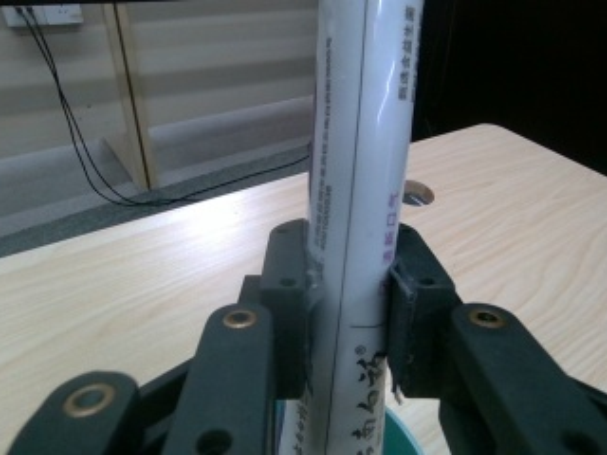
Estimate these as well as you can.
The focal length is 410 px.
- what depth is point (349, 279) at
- 8.2 cm
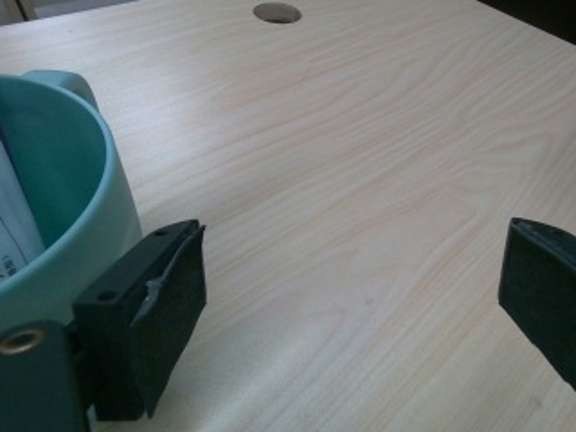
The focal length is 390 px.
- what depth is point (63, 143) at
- 13.8 cm
